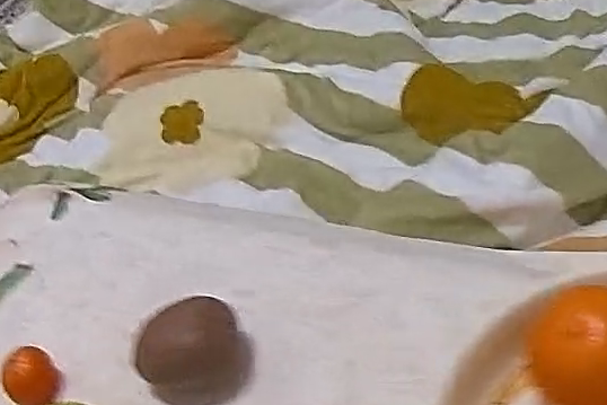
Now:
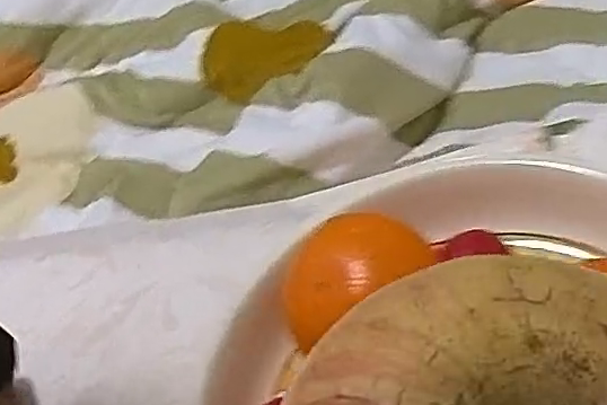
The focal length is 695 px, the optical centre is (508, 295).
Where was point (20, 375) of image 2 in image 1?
[242, 328]
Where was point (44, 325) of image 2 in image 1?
[267, 292]
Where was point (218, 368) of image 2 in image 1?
[460, 373]
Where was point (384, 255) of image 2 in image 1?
out of view
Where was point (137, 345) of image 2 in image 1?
[363, 335]
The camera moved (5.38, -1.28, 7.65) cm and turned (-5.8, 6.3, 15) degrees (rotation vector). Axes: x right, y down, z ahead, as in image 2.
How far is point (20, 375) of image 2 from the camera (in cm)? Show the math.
Match in image 1: (242, 328)
Lens distortion: too large to triangulate
Depth by eye ~ 28.0 cm
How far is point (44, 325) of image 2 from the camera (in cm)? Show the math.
Match in image 1: (267, 292)
Lens distortion: too large to triangulate
Depth by eye ~ 29.5 cm
